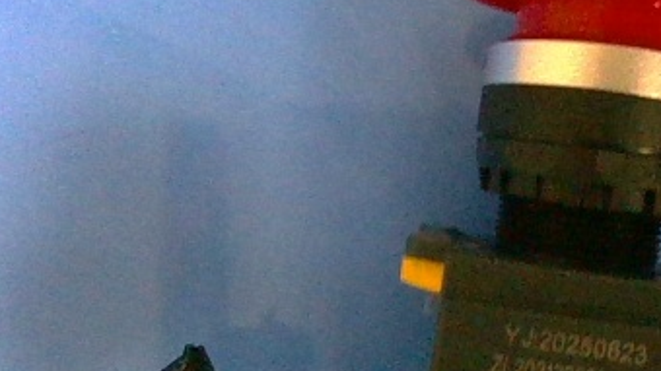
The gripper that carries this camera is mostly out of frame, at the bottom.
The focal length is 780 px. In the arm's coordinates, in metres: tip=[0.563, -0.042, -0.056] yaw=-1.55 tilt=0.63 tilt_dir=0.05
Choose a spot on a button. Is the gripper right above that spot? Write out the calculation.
Button: at (576, 305)
Where the gripper would land: (516, 360)
Gap right in the picture ≈ 0.005 m
Gap up in the picture ≈ 0.008 m
Picture right, in the arm's axes = (cos(yaw), sin(yaw)) = (cos(-1.55), sin(-1.55)) = (0.021, -1.000)
Picture up, in the arm's axes = (-sin(yaw), cos(yaw)) = (1.000, 0.021)
Move = gap right * picture right + gap up * picture up = 0.005 * (0.021, -1.000) + 0.008 * (1.000, 0.021) = (0.008, -0.005) m
Target = tip + move = (0.563, -0.042) + (0.008, -0.005) = (0.571, -0.047) m
Distance to move = sqrt(0.008^2 + (-0.005)^2) = 0.009 m
Lined up (within 0.02 m)? 0.009 < 0.02, so yes
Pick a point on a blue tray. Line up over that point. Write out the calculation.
Blue tray: at (121, 109)
Where the gripper would land: (516, 360)
Gap right in the picture ≈ -0.061 m
Gap up in the picture ≈ 0.036 m
Picture right, in the arm's axes = (cos(yaw), sin(yaw)) = (cos(-1.55), sin(-1.55)) = (0.021, -1.000)
Picture up, in the arm's axes = (-sin(yaw), cos(yaw)) = (1.000, 0.021)
Move = gap right * picture right + gap up * picture up = -0.061 * (0.021, -1.000) + 0.036 * (1.000, 0.021) = (0.035, 0.062) m
Target = tip + move = (0.563, -0.042) + (0.035, 0.062) = (0.598, 0.020) m
Distance to move = sqrt(0.035^2 + 0.062^2) = 0.071 m
Already lined up (within 0.02 m)? 0.071 >= 0.02, so no
